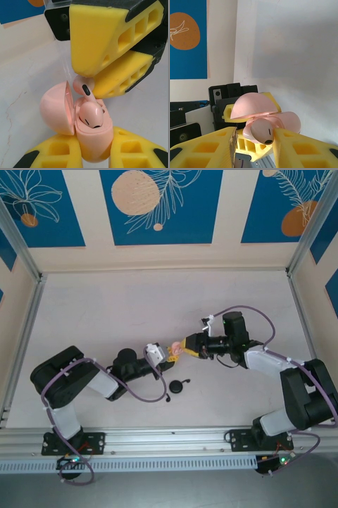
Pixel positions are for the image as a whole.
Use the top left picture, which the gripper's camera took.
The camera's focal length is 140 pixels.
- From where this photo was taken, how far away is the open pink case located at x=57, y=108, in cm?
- 6.5 cm
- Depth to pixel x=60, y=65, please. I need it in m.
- 0.456 m
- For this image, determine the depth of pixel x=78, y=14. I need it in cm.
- 7.4 cm
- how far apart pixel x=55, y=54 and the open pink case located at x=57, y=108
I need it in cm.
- 51.0 cm
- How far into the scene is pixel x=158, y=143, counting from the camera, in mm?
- 185 mm
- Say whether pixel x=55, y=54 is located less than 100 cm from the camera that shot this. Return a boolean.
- True
